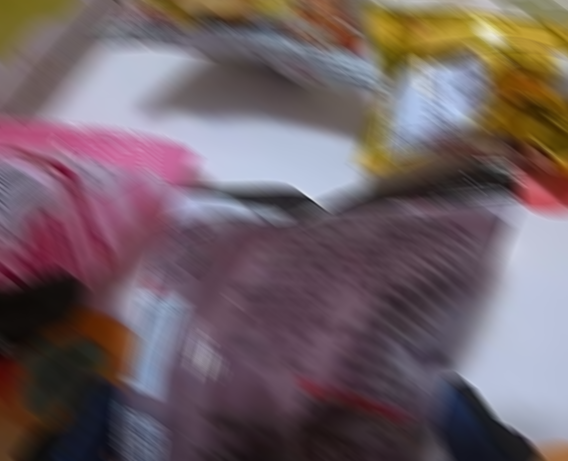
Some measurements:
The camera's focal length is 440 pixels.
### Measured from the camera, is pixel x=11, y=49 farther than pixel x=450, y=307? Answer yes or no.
Yes

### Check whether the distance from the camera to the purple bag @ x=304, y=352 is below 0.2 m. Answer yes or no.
Yes

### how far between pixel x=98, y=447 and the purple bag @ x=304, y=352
0.06 m

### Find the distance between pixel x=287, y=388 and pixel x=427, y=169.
0.11 m

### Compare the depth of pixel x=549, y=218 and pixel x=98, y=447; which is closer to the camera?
Pixel x=98, y=447

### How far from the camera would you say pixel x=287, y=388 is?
0.07 m

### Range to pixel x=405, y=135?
0.14 m

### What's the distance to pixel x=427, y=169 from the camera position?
0.16 m

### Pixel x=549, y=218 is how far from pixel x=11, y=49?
0.27 m

